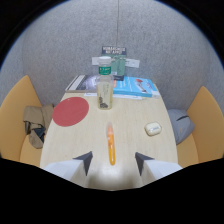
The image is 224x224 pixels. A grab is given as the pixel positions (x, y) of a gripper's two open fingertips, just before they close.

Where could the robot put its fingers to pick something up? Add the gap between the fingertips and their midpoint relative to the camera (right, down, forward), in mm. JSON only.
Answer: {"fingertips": [[104, 143], [117, 142]], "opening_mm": 41, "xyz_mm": [-3, 91, 254]}

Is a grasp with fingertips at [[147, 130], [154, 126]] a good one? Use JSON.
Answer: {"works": false, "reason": "too_narrow"}

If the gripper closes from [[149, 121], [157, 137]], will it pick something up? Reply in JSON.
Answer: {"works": true}

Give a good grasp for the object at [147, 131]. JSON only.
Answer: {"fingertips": [[149, 122], [156, 137]]}

